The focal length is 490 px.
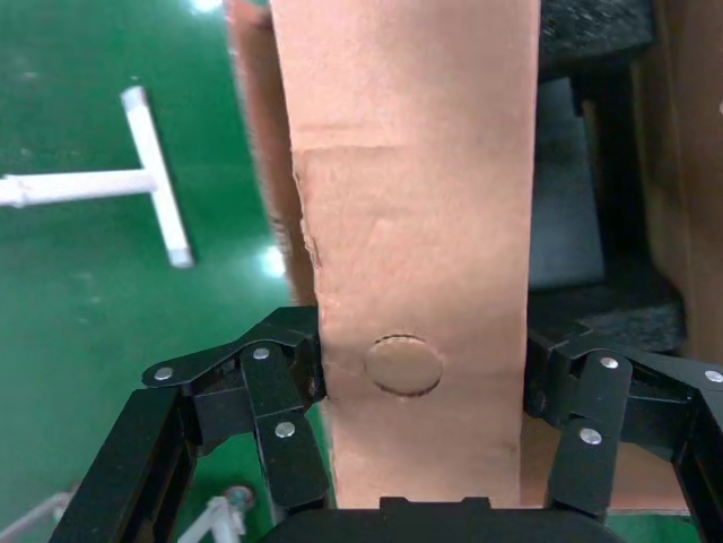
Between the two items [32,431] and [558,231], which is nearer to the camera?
[558,231]

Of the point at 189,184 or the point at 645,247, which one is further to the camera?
the point at 189,184

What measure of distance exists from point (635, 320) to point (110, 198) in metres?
1.435

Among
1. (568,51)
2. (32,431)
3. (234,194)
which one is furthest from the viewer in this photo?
(32,431)

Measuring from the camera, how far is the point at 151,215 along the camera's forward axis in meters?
1.410

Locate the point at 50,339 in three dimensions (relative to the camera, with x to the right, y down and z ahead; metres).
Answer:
(-1.079, 0.238, 1.706)

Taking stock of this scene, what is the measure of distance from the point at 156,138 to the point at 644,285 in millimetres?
1241

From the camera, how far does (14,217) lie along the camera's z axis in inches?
63.04

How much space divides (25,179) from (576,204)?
40.06 inches

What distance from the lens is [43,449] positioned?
189.4cm

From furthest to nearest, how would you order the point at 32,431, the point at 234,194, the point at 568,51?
the point at 32,431 → the point at 234,194 → the point at 568,51

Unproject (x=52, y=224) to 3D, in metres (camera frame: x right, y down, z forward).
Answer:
(-0.972, -0.148, 1.553)

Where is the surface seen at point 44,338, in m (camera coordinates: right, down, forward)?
(-1.105, 0.235, 1.715)

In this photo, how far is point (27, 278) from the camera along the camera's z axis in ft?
5.444

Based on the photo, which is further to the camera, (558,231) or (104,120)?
(104,120)

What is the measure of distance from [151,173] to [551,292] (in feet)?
3.816

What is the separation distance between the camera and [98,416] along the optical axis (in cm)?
173.9

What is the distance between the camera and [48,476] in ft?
6.337

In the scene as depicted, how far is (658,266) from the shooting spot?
19.82 inches

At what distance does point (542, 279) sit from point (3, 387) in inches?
82.33

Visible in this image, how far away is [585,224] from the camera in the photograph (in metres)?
0.521

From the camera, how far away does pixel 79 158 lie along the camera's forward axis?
1.436 metres

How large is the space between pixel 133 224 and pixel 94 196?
12.65 inches
